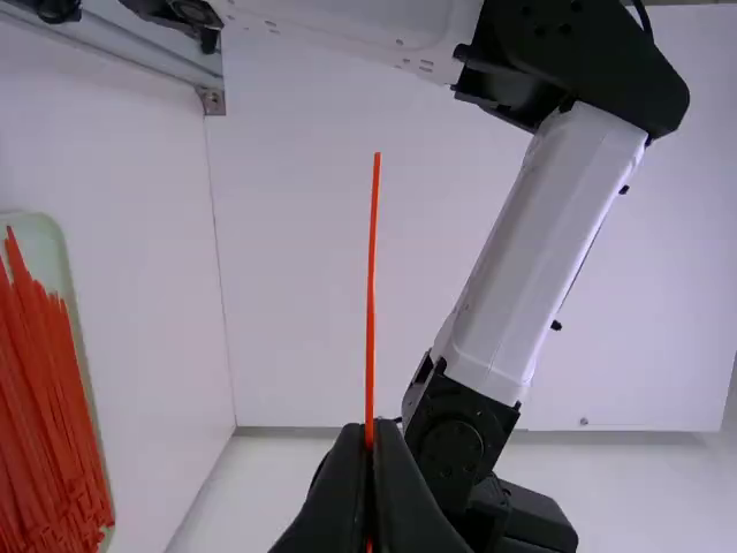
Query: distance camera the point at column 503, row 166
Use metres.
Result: about 0.78 metres
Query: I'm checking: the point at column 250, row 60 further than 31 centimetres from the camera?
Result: yes
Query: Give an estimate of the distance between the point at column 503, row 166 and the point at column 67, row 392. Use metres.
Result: about 0.70 metres
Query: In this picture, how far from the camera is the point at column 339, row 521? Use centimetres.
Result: about 6 centimetres
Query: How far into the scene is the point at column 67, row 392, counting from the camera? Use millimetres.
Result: about 436 millimetres
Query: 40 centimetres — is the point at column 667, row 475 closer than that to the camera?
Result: no
